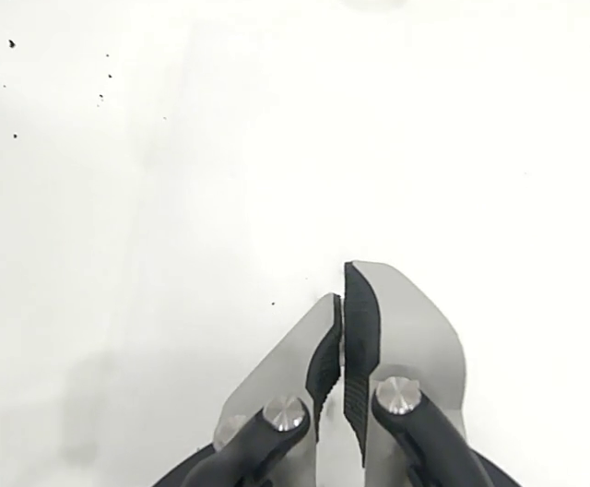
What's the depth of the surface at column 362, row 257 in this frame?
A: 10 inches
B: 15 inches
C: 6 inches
C
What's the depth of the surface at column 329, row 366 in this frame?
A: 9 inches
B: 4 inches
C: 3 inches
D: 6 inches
B
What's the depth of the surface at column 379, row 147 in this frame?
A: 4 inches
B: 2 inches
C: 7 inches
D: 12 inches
C
